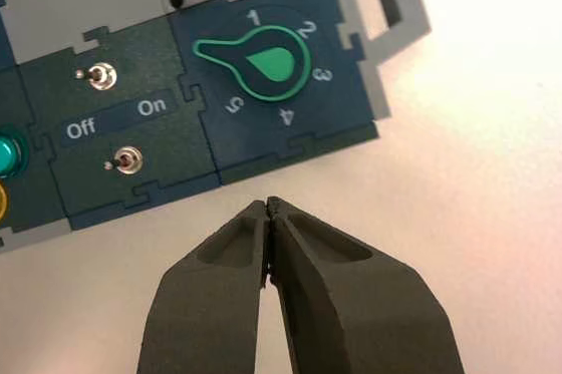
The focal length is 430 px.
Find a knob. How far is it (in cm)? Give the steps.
Position in the image: (262, 64)
Edges: (247, 33), (262, 100)
Size in pixels = √((262 − 247)² + (100 − 33)²) = 69 px
True size ≈ 3.8 cm
Distance = focal length × true size ÷ size in pixels = 430 × 3.8 ÷ 69 = 23.7 cm
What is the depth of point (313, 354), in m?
0.097
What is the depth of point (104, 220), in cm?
26.8
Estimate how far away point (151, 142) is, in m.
0.262
